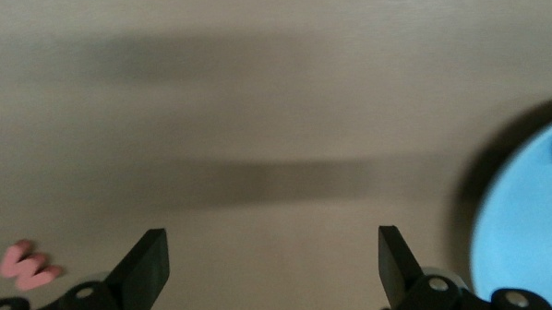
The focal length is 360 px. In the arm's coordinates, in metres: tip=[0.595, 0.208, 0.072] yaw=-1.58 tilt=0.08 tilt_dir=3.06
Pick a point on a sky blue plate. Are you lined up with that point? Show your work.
Sky blue plate: pixel (532, 239)
Going straight down, the gripper lands at: (280, 169)
Error right in the picture ~ 0.174 m
Error up in the picture ~ -0.052 m
Picture right, in the arm's axes = (cos(yaw), sin(yaw)) = (cos(-1.58), sin(-1.58)) = (-0.009, -1.000)
Picture up, in the arm's axes = (-sin(yaw), cos(yaw)) = (1.000, -0.009)
Move = error right * picture right + error up * picture up = 0.174 * (-0.009, -1.000) + (-0.052) * (1.000, -0.009) = (-0.054, -0.174) m
Goal = tip + move = (0.595, 0.208) + (-0.054, -0.174) = (0.541, 0.034) m
Distance to move = sqrt((-0.054)**2 + (-0.174)**2) = 0.182 m
Lined up (within 0.02 m)? 0.182 >= 0.02, so no
